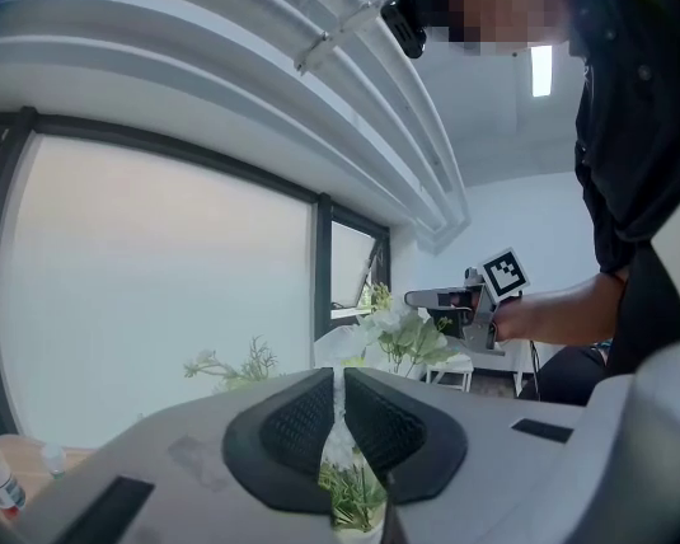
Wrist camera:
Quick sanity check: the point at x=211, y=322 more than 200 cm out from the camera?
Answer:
No.
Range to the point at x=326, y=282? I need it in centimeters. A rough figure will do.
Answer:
123
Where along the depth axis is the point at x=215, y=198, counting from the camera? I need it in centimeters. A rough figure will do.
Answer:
78
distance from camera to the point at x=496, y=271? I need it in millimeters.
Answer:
245
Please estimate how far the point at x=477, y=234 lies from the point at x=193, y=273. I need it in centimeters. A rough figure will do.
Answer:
276
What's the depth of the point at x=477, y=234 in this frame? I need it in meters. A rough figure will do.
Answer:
2.09
